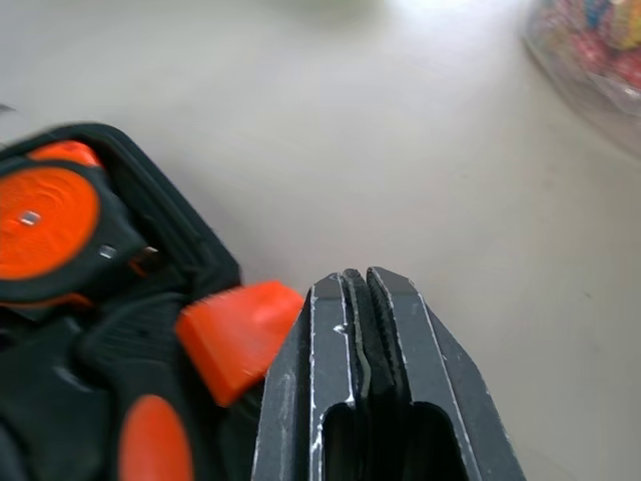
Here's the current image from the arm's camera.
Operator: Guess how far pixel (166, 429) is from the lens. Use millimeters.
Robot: 105 mm from the camera.
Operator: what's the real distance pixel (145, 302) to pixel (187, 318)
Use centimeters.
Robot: Estimated: 2.7 cm.
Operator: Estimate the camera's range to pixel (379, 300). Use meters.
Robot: The depth is 0.075 m.
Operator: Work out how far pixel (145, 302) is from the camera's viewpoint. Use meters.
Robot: It's 0.132 m away.
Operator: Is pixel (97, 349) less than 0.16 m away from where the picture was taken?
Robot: yep
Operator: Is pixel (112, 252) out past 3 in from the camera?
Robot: yep
